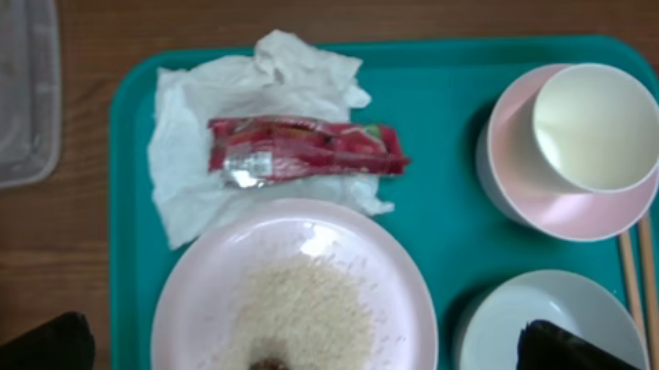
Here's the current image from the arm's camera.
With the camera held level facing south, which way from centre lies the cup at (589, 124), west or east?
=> west
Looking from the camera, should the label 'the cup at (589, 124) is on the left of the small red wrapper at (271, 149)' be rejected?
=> yes
